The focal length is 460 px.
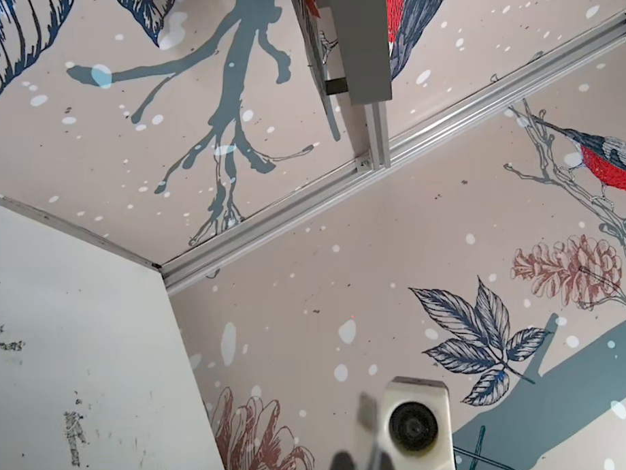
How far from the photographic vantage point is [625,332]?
0.67m

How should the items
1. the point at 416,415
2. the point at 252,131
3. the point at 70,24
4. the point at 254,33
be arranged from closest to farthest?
the point at 416,415 < the point at 70,24 < the point at 254,33 < the point at 252,131

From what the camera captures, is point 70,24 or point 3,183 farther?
point 3,183

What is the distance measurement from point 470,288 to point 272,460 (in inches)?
15.87

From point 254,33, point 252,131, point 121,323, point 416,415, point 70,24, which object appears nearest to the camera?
point 416,415

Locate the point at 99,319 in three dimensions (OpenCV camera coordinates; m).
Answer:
(-0.240, 0.088, 0.558)

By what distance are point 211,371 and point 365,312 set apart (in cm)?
27.5

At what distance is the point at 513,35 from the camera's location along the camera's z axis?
27.88 inches

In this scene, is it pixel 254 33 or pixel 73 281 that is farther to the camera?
pixel 73 281

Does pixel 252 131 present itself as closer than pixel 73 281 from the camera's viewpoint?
No

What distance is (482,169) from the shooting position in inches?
31.10

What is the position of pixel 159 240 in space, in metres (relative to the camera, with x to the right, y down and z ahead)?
(-0.241, 0.006, 0.767)

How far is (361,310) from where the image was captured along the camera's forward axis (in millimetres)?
772

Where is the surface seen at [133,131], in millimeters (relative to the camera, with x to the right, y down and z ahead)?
(-204, -113, 548)

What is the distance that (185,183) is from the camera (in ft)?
2.21

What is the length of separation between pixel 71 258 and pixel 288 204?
1.196 feet

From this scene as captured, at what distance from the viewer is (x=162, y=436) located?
1.884ft

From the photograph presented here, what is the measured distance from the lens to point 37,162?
0.52 m

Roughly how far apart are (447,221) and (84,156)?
0.55 metres

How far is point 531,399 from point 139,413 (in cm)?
54.1

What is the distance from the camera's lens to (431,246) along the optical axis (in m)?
0.77

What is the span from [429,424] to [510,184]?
650mm

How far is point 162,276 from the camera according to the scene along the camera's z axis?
83.9 centimetres
